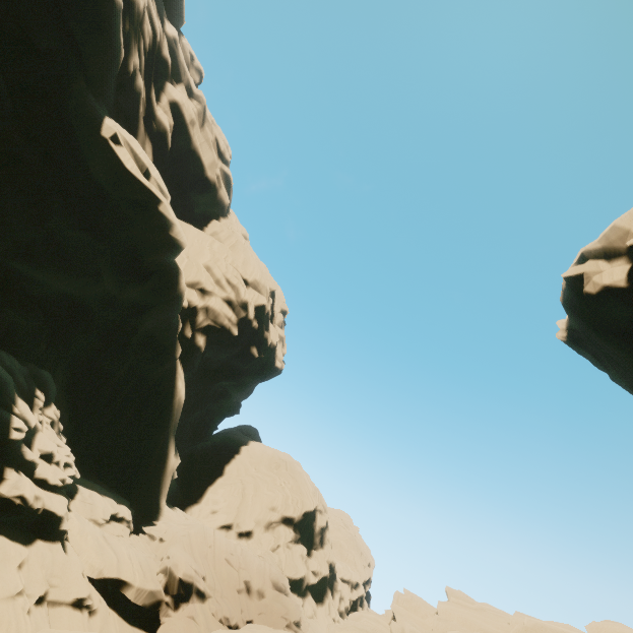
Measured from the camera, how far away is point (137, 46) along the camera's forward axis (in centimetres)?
2654

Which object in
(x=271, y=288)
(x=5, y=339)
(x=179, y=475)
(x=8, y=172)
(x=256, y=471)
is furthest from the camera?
(x=271, y=288)

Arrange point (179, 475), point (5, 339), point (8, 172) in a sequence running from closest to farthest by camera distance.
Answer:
point (8, 172)
point (5, 339)
point (179, 475)

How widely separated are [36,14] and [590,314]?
1084 inches

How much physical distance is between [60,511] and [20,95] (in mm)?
17030

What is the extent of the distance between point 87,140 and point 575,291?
25970mm

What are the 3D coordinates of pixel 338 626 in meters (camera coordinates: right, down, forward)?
(0.56, 7.91, 8.31)

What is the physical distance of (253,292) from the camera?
132ft

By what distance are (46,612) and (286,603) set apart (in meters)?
17.8

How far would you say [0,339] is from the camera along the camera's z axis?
13.9 meters

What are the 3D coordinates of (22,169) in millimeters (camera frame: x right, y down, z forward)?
(-12280, -6149, 13597)

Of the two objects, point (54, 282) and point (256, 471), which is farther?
point (256, 471)

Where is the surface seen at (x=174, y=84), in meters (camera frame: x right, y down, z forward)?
(-16.29, -26.43, 37.10)

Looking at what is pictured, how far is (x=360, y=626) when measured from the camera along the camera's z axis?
8.24 m

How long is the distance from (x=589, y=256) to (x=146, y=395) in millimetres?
27469

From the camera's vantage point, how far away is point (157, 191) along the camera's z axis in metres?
20.2

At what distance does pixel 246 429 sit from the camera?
54032mm

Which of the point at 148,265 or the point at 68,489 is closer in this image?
the point at 68,489

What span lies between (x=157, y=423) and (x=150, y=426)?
0.63m

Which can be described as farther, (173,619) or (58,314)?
(58,314)

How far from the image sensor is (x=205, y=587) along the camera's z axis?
55.2 ft

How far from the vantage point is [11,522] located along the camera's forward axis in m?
10.8

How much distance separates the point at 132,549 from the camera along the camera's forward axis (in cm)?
1552
